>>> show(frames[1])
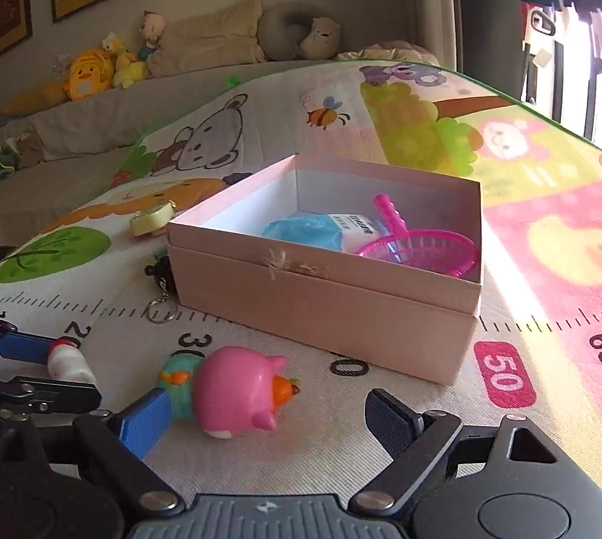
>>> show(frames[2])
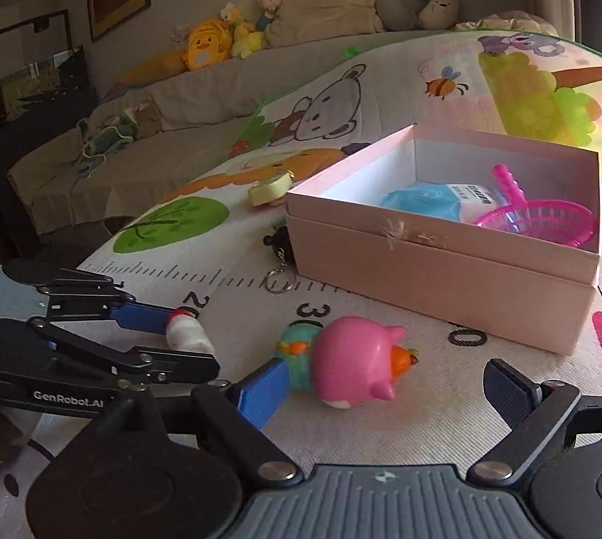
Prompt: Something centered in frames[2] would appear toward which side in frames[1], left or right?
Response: left

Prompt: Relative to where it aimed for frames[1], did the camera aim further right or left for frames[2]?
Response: left

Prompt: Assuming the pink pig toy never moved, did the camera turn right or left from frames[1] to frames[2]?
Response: left

